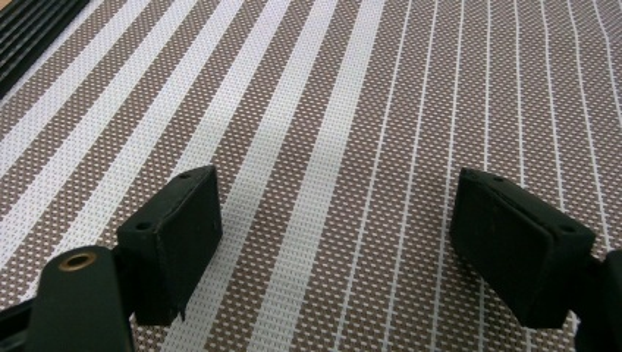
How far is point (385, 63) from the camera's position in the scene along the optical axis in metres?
0.139

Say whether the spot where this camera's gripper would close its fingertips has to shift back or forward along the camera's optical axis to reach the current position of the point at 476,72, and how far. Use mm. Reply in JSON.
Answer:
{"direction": "forward", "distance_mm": 26}

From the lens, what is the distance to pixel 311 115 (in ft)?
0.413

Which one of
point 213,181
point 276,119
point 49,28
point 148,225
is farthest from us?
point 49,28

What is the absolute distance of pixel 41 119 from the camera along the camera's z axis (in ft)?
0.405

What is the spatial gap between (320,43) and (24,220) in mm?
131

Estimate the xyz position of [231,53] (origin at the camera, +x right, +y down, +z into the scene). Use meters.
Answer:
(-0.035, -0.054, 0.141)

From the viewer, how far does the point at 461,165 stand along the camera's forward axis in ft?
0.381

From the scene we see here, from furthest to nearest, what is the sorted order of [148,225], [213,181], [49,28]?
1. [49,28]
2. [213,181]
3. [148,225]

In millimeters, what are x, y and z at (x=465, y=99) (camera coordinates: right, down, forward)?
(64, -32, 131)

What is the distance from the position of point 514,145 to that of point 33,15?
0.720 feet

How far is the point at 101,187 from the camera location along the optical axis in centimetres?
11.0

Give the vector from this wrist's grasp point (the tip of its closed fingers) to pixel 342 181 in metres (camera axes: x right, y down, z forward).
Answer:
(0.003, -0.005, 0.000)

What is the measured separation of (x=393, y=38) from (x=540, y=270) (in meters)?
0.118

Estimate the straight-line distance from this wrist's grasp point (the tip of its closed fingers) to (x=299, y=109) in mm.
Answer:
38

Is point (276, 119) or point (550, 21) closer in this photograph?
point (276, 119)

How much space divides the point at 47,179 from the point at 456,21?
0.605 ft

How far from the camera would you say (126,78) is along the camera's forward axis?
0.439 feet

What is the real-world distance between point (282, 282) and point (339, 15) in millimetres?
126

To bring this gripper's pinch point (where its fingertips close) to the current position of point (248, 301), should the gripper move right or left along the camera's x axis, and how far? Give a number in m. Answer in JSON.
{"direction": "left", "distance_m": 0.027}

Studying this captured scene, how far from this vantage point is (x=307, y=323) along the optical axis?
91 millimetres

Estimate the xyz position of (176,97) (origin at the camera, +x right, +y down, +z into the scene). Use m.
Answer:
(-0.054, -0.032, 0.129)

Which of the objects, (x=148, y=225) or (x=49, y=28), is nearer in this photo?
(x=148, y=225)

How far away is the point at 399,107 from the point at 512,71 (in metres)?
0.056

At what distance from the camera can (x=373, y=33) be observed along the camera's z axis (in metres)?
0.148

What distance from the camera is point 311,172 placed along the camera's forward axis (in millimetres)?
114
